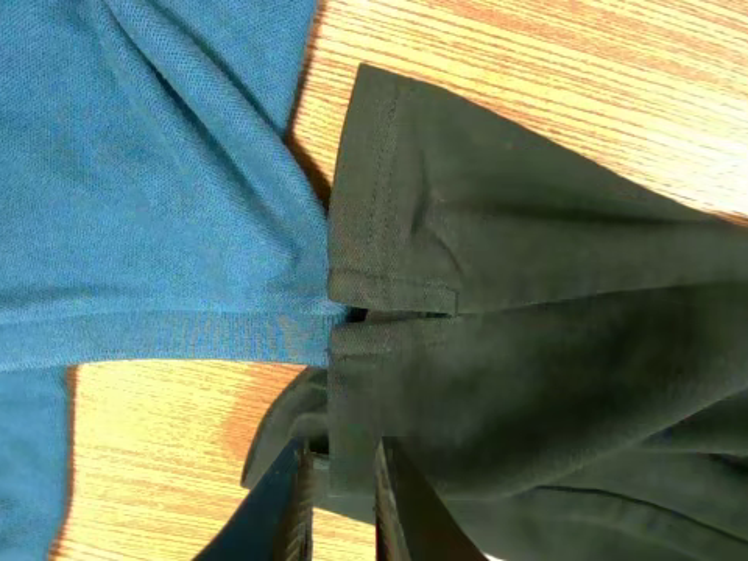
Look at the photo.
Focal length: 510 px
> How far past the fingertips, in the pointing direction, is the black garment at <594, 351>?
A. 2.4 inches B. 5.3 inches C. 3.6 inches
C
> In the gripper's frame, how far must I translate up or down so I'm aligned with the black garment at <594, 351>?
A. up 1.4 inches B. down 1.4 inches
B
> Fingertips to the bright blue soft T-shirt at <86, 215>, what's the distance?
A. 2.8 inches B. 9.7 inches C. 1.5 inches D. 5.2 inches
D
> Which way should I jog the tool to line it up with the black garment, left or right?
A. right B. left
A
